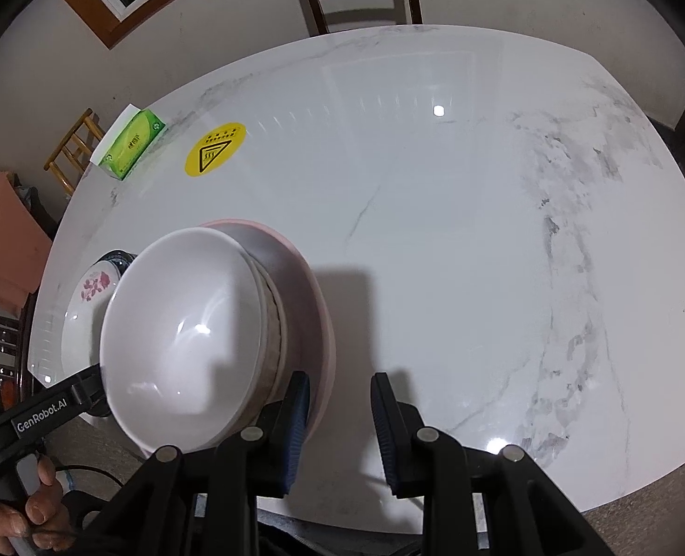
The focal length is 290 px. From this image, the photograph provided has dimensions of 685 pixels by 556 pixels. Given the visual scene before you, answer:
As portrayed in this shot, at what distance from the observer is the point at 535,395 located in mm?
149

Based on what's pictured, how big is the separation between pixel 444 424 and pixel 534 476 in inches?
4.72

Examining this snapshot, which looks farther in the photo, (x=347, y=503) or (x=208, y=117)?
(x=208, y=117)

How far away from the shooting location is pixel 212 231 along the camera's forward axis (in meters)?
0.125

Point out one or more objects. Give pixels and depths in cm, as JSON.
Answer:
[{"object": "white marble desk", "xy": [460, 260], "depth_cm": 19.6}]

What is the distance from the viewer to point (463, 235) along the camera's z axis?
20.3 centimetres

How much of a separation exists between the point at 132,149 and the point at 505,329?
0.594 meters

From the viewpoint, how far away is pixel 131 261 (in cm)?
24.9

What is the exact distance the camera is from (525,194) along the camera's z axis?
0.664 feet

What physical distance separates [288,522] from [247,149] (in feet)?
1.254

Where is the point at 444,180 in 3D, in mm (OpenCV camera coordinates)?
(86, -84, 224)

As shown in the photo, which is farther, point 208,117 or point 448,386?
point 208,117

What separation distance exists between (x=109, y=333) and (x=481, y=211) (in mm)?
274

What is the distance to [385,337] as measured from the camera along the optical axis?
0.190m

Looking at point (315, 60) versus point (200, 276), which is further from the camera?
point (315, 60)

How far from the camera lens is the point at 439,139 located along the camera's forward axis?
242 millimetres

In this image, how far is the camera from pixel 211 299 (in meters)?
0.148

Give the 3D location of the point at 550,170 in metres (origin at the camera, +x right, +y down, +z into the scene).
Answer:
(0.196, -0.107, 0.205)
